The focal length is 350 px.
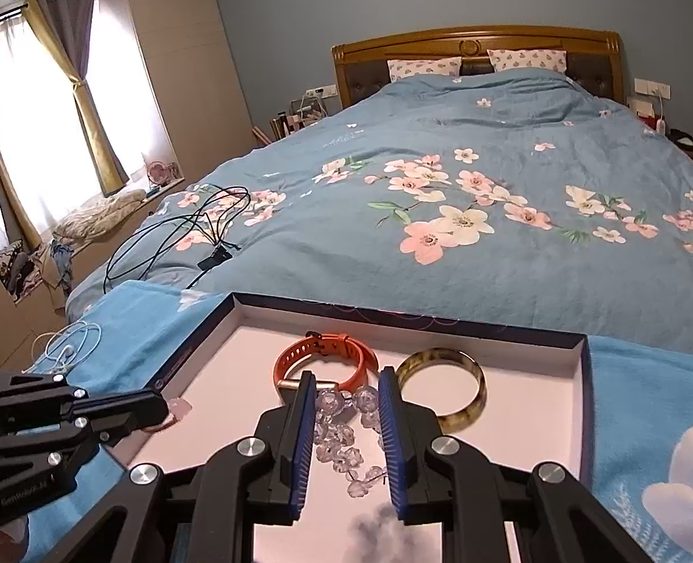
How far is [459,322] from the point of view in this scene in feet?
0.759

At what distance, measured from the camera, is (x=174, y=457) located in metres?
0.214

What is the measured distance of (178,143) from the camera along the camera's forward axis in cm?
217.8

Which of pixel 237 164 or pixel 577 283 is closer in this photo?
pixel 577 283

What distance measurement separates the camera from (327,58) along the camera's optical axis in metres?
2.109

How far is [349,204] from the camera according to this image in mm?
584

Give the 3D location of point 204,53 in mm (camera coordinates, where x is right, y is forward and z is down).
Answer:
(-1085, 2154, -1772)

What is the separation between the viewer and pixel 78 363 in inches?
12.90

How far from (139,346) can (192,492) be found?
31.5 cm

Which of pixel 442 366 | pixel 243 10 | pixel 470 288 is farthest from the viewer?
pixel 243 10

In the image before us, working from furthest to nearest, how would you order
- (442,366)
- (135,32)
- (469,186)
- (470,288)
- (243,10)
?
(243,10) > (135,32) > (469,186) > (470,288) > (442,366)

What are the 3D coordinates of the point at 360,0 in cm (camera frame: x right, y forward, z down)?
(9.2, 174.0, -181.6)

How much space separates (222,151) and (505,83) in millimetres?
2086

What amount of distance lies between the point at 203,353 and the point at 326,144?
3.107 feet

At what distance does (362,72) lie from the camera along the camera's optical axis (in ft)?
6.482

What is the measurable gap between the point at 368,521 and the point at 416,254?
35.4 cm

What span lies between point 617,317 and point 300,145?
3.909 feet

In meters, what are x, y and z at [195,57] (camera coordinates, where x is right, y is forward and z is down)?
(-1.132, 2.093, -1.700)

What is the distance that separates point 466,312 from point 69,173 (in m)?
2.639

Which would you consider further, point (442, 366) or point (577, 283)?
point (577, 283)

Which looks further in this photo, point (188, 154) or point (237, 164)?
point (188, 154)

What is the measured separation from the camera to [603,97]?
1337 mm

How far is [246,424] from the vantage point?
23.1cm
